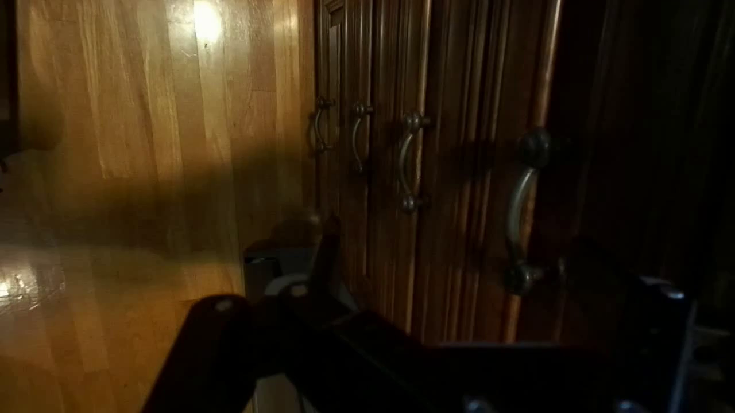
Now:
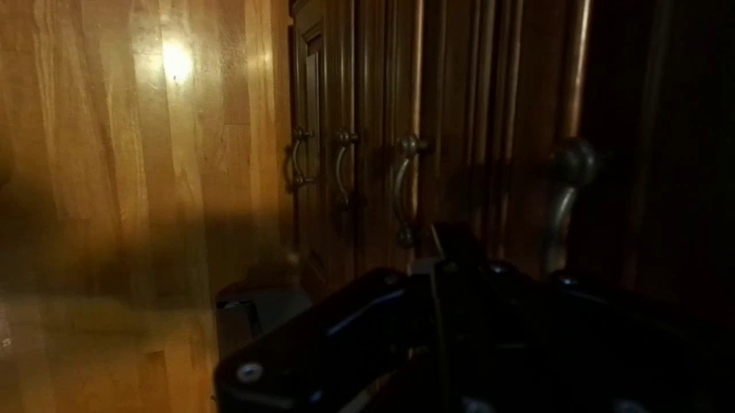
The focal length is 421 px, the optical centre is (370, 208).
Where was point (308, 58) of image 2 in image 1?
[330, 29]
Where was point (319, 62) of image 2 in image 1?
[341, 34]
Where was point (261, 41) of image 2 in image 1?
[287, 8]
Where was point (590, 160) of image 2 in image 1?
[546, 146]
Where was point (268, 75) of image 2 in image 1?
[294, 43]
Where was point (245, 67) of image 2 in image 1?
[272, 35]
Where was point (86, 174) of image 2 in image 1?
[127, 137]
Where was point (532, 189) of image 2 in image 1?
[509, 166]
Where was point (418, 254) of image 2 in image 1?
[420, 218]
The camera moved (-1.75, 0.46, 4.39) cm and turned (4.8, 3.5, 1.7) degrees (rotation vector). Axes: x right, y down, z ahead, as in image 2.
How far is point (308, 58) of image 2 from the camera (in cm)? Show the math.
In image 1: (330, 29)
Lens distortion: small
With the camera's turn undone = (330, 29) rotated by (-4.8, -3.5, -1.7) degrees = (301, 70)
Shift in y = 70 - 58 = 12 px
Pixels from centre = 70 - 208 = -138 px
Depth = (focal length * move down - pixels from centre * move ahead) / shift = (421 * 0.46 - (-138) * 4.39) / 12 = (193.66 - (-605.82)) / 12 = 799.48 / 12 = 66.6 cm
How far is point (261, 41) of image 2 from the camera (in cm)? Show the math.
In image 1: (287, 8)
Lens distortion: small
With the camera's turn undone = (287, 8) rotated by (-4.8, -3.5, -1.7) degrees = (258, 50)
Shift in y = 50 - 41 = 9 px, too small to triangulate
Depth ≈ 85.8 cm
